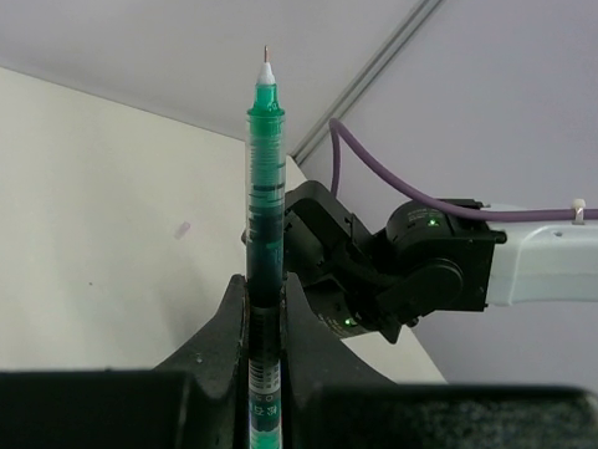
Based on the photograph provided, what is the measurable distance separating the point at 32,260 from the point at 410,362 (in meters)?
0.56

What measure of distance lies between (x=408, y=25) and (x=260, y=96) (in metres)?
0.95

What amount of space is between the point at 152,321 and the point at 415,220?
29.1 centimetres

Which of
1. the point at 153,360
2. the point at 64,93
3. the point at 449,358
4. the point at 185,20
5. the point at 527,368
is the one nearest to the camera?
the point at 153,360

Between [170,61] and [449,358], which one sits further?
[449,358]

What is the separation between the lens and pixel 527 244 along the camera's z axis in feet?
1.03

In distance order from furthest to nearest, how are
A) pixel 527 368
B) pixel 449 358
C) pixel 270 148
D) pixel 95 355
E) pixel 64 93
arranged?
pixel 449 358, pixel 527 368, pixel 64 93, pixel 95 355, pixel 270 148

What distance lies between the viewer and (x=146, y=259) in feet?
1.78

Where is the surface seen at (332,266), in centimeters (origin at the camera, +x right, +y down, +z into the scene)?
(2.3, 3.0, 34.3)

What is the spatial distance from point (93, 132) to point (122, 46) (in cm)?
14.9

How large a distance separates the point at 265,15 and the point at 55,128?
38.8 cm

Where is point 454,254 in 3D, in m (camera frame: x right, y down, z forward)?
(0.098, 0.019, 0.315)

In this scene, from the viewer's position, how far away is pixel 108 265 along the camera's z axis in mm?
499

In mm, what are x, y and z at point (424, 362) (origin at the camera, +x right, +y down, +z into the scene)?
(201, 223, 797)

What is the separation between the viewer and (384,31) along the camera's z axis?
37.77 inches

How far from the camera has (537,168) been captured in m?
0.81

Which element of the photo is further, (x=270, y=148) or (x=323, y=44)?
(x=323, y=44)

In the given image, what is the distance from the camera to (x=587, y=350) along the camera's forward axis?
0.74 metres

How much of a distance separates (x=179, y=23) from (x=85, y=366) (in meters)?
0.53

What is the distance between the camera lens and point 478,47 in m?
0.89

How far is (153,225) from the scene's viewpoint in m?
0.59

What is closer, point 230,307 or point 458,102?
point 230,307

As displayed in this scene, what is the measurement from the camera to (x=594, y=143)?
763mm
